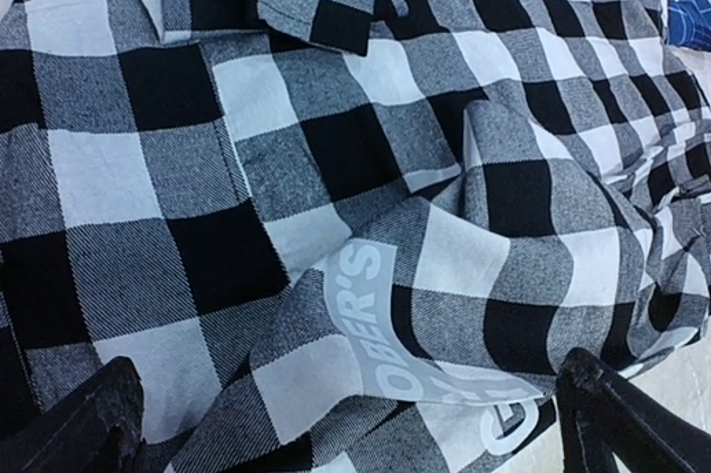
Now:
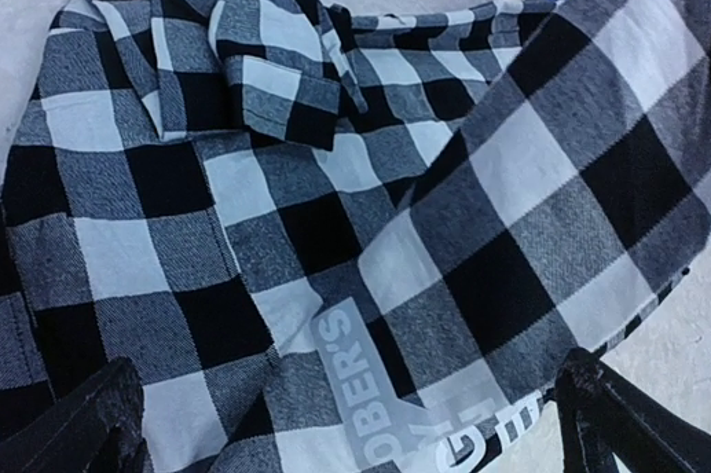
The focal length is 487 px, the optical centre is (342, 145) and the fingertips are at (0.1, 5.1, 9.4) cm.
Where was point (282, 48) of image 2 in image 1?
out of view
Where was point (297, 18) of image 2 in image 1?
out of view
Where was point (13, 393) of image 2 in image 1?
out of view
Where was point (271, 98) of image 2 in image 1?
out of view
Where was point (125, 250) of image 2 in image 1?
[110, 169]
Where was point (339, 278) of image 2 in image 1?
[372, 206]
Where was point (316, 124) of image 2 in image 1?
[348, 24]
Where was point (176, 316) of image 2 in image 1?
[168, 249]
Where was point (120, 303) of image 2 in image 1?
[97, 231]
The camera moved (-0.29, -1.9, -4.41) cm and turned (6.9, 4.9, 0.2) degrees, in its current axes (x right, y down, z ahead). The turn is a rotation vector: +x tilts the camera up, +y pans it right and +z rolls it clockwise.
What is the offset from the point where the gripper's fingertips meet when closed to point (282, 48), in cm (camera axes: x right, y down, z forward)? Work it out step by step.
Match in image 1: out of view, so can't triangulate
Depth by eye ~ 28.2 cm
Right of the camera = (x - centre x) * depth / focal length = (282 - 342) * 28.2 / 487 = -3.5 cm
Down from the camera = (y - centre y) * depth / focal length = (48 - 145) * 28.2 / 487 = -5.6 cm
From the fingertips = (right, down, depth) - fingertips = (-3.5, -5.6, 28.2) - (0.1, 5.1, 9.4) = (-3.6, -10.7, 18.8) cm
Between the fingers? no
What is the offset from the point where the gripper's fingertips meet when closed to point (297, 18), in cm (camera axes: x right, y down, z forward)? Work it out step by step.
Match in image 1: out of view, so can't triangulate
Depth by eye ~ 30.4 cm
Right of the camera ~ -2.8 cm
Down from the camera ~ -8.1 cm
From the fingertips = (right, down, depth) - fingertips = (-2.8, -8.1, 30.4) - (0.1, 5.1, 9.4) = (-2.9, -13.2, 21.0) cm
Between the fingers? no
